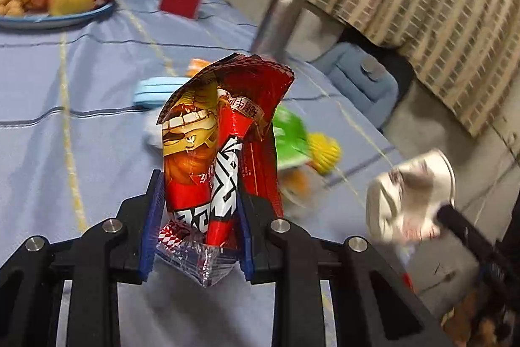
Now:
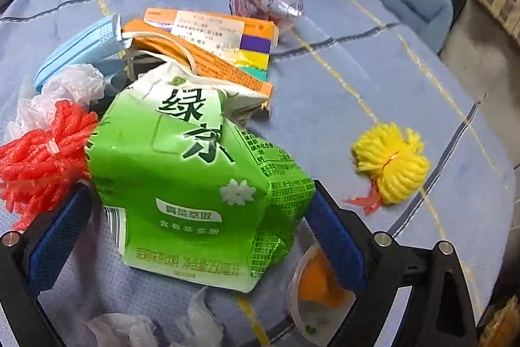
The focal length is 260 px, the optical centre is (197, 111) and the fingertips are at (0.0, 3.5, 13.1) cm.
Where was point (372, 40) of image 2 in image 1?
[318, 103]
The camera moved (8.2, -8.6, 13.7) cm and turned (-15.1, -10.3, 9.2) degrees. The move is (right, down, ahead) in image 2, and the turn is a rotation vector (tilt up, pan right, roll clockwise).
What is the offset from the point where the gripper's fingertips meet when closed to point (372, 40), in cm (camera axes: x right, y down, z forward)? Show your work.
Same point in image 1: (318, 103)
Lens distortion: too large to triangulate
Depth by eye ≈ 24.9 cm
Right of the camera ≈ 20.8 cm
Down from the camera ≈ -8.5 cm
Offset = (right, down, depth) - fingertips = (20.8, -8.5, 24.9) - (0.0, 3.5, 13.1) = (20.8, -12.0, 11.8) cm
Between the fingers? no
